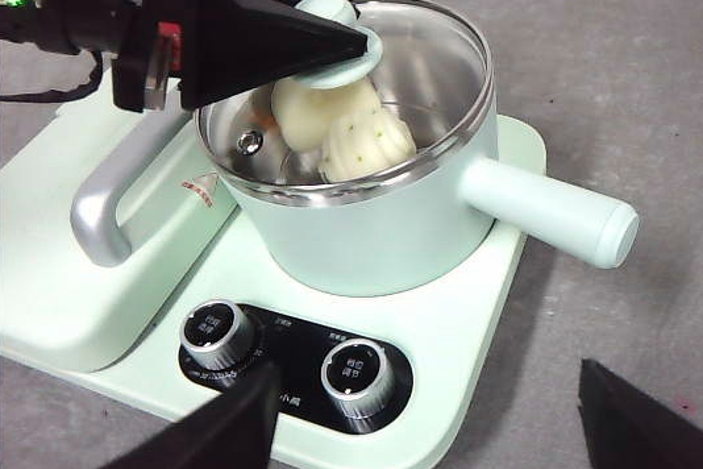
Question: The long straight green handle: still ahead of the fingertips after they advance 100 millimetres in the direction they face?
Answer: yes

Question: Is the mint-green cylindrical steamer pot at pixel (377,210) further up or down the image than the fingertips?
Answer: up

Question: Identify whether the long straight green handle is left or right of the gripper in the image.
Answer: right

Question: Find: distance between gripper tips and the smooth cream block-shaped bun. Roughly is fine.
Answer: 256 millimetres

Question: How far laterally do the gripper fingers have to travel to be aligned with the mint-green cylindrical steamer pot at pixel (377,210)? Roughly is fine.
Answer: 24 millimetres left

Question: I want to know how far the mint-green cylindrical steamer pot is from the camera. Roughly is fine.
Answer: 283 millimetres

